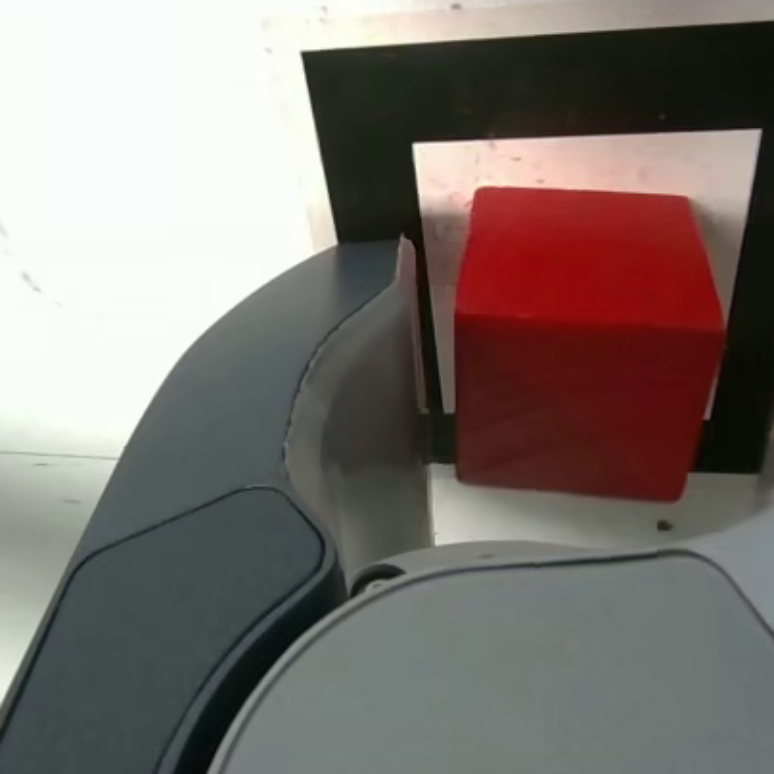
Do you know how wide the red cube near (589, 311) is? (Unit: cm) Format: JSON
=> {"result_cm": 4}
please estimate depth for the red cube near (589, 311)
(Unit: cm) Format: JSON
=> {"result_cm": 11}
